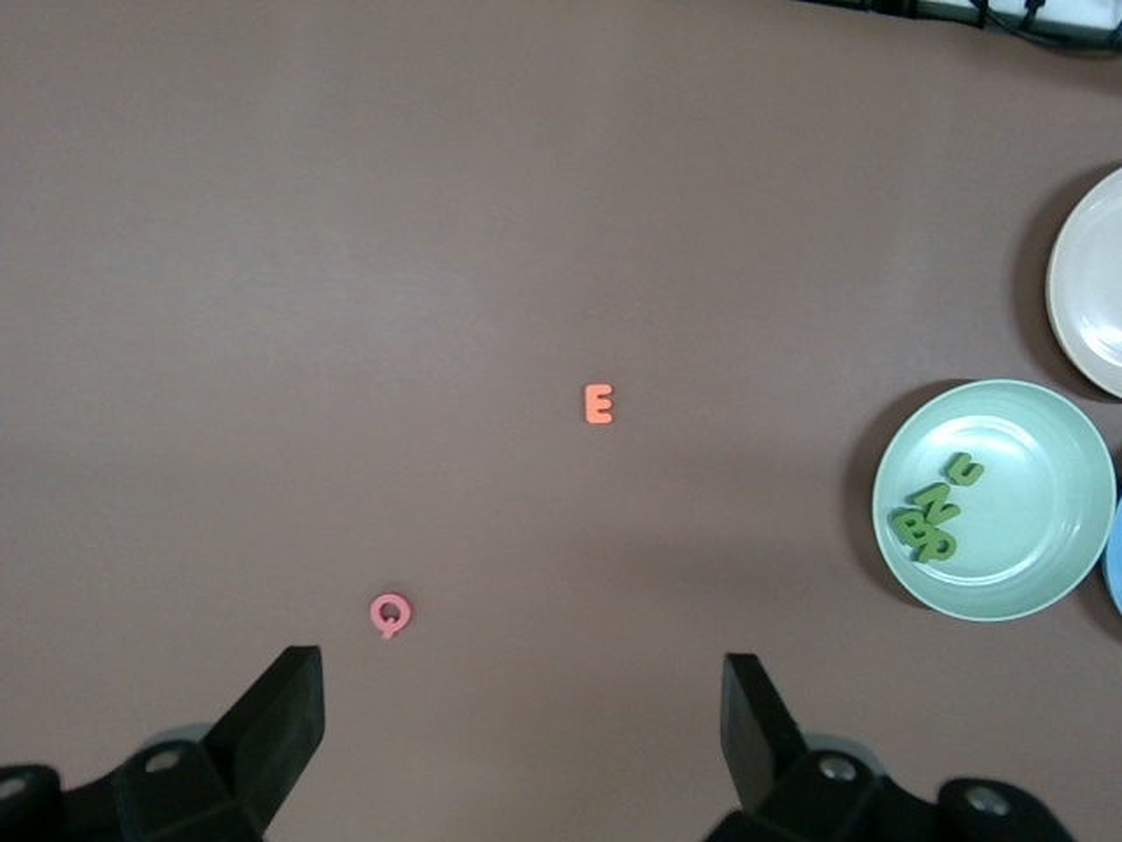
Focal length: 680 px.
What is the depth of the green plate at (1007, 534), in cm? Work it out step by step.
True span ≈ 19.6 cm
Opposite edges: (993, 381), (993, 620)
Span in pixels = 620 - 381 = 239 px
Depth = focal length * true span / span in pixels = 680 * 19.6 / 239 = 55.8 cm
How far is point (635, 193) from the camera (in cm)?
54.9
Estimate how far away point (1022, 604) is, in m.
0.555
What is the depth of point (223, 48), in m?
0.538
